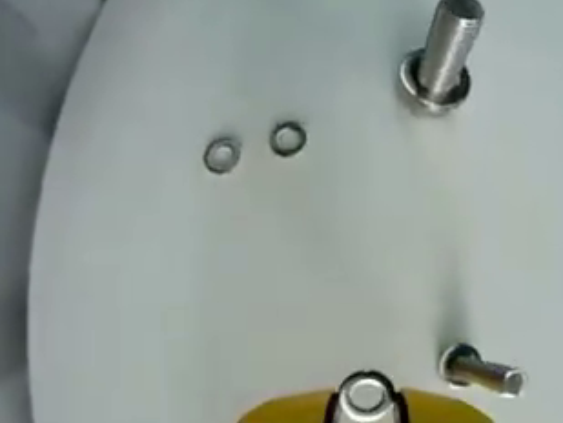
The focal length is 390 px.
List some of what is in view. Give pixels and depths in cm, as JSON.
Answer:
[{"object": "large upright steel bolt", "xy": [440, 51], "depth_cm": 14.2}, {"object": "small upright steel bolt", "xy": [481, 371], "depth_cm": 11.0}]

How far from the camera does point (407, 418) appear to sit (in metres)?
0.086

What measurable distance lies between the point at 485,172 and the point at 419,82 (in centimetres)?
5.4

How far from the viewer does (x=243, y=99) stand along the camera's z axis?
19.9 cm

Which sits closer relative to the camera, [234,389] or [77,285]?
[234,389]

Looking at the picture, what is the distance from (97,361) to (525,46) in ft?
0.982

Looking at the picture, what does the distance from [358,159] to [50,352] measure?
0.195 m

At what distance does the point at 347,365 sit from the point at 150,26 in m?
0.236

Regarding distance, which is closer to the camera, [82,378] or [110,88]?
[82,378]

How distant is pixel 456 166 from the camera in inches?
6.73

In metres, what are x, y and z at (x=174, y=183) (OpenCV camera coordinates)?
(-0.055, -0.014, 0.191)

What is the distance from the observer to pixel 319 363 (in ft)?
0.511

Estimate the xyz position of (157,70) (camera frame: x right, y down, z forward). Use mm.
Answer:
(-78, -84, 216)

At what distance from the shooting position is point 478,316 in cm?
15.0

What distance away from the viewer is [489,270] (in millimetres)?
155

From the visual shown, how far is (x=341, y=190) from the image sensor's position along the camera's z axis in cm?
17.6

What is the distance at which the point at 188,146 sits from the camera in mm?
196

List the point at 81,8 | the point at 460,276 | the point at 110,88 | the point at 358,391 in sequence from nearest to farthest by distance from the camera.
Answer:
the point at 358,391, the point at 460,276, the point at 110,88, the point at 81,8
